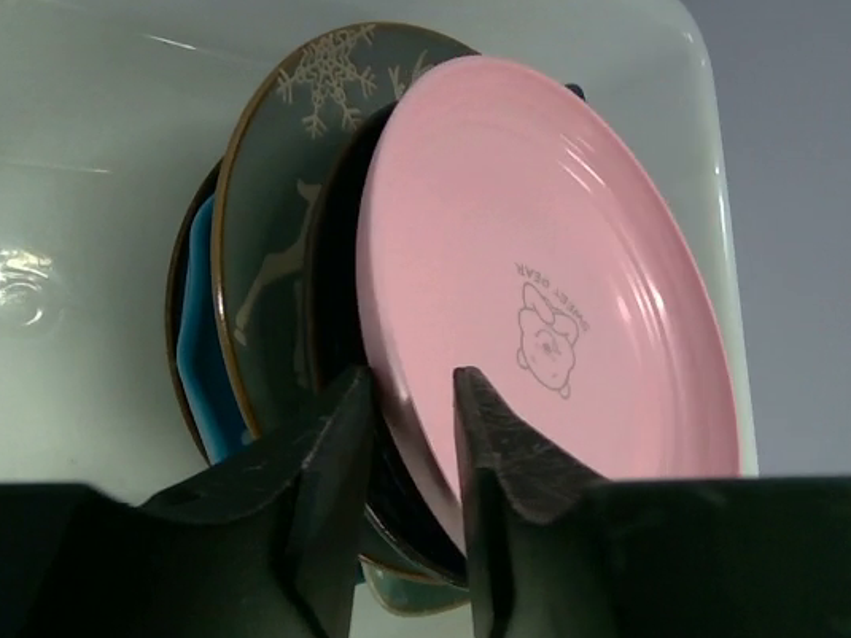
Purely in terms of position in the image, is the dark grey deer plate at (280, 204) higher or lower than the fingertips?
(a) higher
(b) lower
a
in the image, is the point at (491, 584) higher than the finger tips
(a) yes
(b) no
b
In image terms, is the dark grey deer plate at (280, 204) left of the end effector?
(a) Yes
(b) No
a
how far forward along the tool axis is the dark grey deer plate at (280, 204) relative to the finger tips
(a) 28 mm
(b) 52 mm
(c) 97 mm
b
